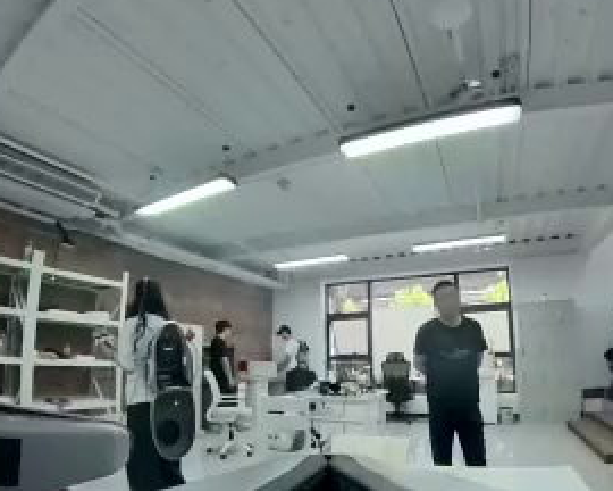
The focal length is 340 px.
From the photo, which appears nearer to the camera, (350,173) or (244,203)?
(350,173)

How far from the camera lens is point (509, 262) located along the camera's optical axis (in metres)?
4.831

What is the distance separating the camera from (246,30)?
1.779m

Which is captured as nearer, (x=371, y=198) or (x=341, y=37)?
(x=341, y=37)

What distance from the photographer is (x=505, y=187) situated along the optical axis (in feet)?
10.969

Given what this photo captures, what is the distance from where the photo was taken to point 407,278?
17.001 feet

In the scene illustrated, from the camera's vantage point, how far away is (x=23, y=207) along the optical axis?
3.091 meters

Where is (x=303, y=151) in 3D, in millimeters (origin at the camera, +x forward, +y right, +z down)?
(2745, -31, -759)

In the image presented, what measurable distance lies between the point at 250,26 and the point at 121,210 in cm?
281.5

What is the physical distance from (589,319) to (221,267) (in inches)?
218.64

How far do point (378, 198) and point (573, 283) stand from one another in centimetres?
340.1

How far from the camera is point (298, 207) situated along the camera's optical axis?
4.029m

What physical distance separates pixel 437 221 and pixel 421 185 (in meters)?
0.706

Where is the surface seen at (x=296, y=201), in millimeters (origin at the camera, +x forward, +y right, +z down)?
(3852, -116, -496)

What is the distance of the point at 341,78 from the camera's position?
6.968 ft

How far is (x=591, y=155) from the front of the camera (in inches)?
102.40

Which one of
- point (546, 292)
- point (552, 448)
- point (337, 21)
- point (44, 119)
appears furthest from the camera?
point (546, 292)

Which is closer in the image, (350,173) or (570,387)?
(350,173)

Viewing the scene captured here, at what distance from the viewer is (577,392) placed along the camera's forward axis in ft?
12.370

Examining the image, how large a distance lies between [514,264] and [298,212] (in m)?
3.440

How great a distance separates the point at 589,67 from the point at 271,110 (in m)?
2.179

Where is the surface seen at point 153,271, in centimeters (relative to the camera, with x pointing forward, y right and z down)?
(443.1, -205.7, 32.4)

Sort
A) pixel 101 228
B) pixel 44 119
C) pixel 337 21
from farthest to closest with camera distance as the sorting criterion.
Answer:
pixel 101 228 → pixel 44 119 → pixel 337 21
